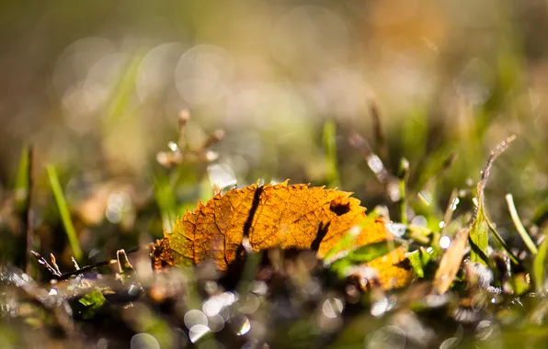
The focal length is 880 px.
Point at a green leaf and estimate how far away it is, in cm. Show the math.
Pixel: (64, 212)
Edge pixels: (50, 165), (80, 260)
Span in the image = √((80 - 50)² + (260 - 165)²) = 100 px
True span ≈ 2.3 cm
Depth = focal length · true span / span in the image = 880 · 2.3 / 100 = 20.2 cm
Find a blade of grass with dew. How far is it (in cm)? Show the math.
Pixel: (481, 214)
Edge pixels: (474, 261), (503, 140)
Span in the image = √((503 - 474)² + (261 - 140)²) = 124 px
True span ≈ 2.5 cm
Depth = focal length · true span / span in the image = 880 · 2.5 / 124 = 17.7 cm
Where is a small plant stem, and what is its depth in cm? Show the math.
Pixel: (29, 209)
Edge pixels: (28, 274), (31, 145)
Span in the image = √((31 - 28)² + (274 - 145)²) = 129 px
True span ≈ 2.9 cm
Depth = focal length · true span / span in the image = 880 · 2.9 / 129 = 19.8 cm
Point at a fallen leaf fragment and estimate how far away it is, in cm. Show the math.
Pixel: (268, 227)
Edge pixels: (164, 232), (382, 221)
Span in the image = √((382 - 164)² + (232 - 221)²) = 218 px
True span ≈ 4.4 cm
Depth = focal length · true span / span in the image = 880 · 4.4 / 218 = 17.8 cm
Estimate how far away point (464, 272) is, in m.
0.178
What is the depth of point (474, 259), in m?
0.180
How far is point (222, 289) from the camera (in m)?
0.177
